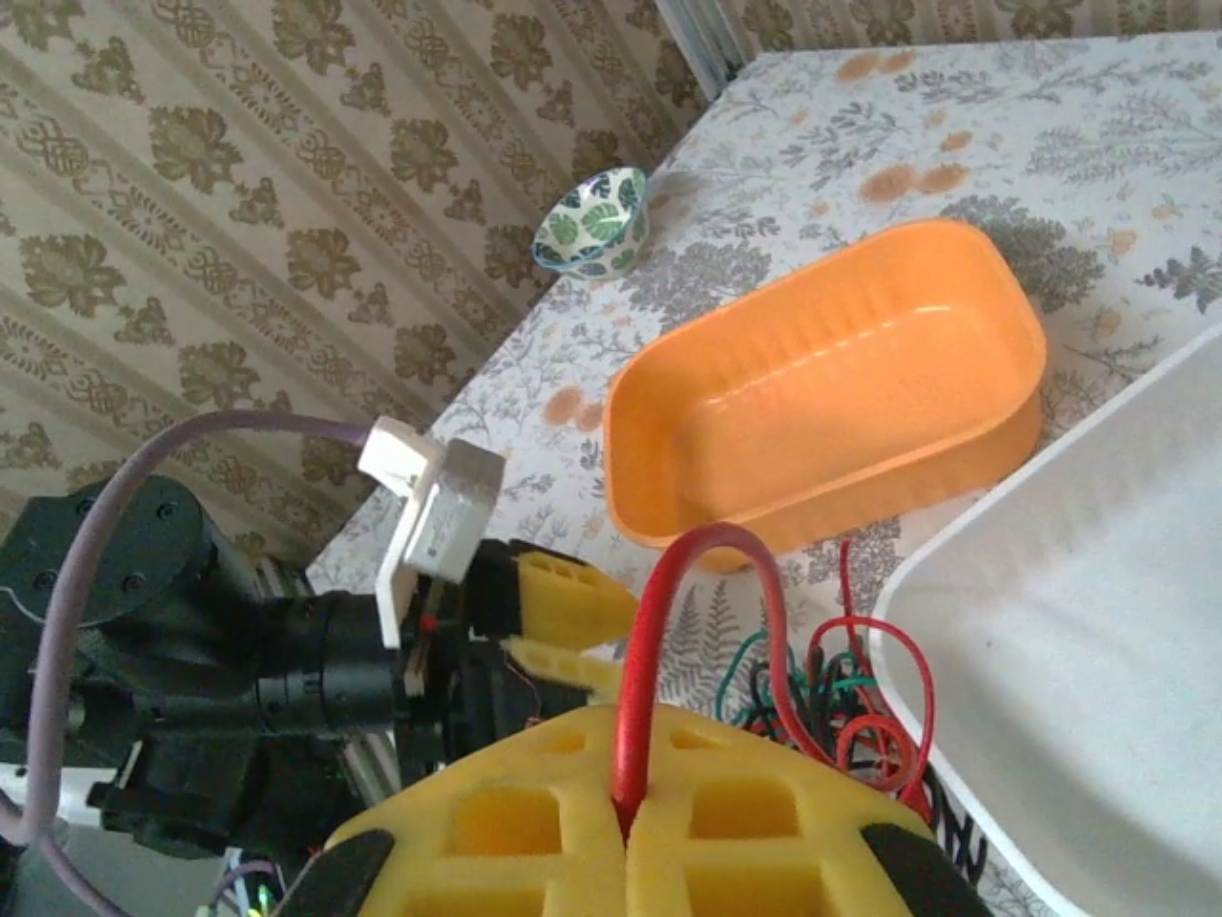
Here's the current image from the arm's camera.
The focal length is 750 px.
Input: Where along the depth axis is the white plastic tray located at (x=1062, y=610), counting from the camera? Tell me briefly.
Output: Looks like 13.1 in.
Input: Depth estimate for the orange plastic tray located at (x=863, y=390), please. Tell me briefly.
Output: Its depth is about 18.2 in.
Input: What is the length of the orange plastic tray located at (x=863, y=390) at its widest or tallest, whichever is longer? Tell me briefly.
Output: I make the orange plastic tray located at (x=863, y=390) about 9.5 in.
